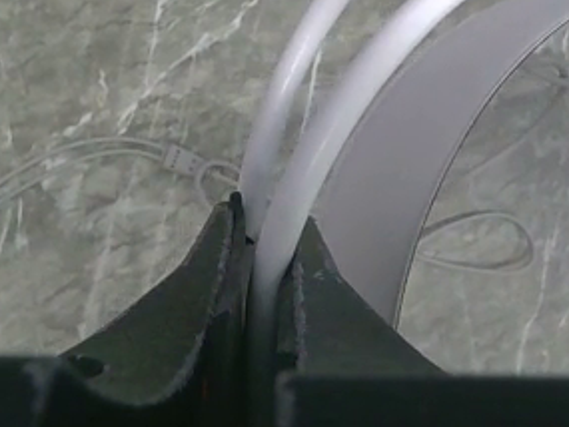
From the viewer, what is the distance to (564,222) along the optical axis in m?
0.603

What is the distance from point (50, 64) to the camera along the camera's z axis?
0.414 m

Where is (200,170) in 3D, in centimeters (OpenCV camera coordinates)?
(-4.9, -2.6, 45.8)

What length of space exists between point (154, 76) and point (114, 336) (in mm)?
372

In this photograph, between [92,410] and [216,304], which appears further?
[216,304]

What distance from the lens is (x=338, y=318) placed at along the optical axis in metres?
0.091

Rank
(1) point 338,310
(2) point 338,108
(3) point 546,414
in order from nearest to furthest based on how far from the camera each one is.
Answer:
(3) point 546,414 < (1) point 338,310 < (2) point 338,108

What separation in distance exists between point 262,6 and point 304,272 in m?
0.389

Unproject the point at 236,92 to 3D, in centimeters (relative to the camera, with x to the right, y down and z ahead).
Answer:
(-2.8, -7.3, 46.5)

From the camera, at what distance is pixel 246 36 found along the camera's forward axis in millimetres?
467

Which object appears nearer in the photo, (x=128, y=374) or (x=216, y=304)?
(x=128, y=374)

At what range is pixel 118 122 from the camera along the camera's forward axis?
433mm

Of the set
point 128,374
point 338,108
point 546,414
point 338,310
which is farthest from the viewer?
point 338,108

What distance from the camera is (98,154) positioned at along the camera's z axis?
430 millimetres

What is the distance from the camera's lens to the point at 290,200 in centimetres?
12.0

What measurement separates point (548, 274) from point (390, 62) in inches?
20.16

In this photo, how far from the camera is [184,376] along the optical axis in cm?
6.9

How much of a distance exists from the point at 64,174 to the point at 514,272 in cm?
33.4

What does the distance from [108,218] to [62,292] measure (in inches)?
1.79

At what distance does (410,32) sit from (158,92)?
33.3 centimetres

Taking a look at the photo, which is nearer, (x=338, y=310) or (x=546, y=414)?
(x=546, y=414)

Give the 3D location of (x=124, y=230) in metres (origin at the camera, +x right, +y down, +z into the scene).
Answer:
(-0.088, 0.009, 0.439)

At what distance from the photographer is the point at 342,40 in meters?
0.498
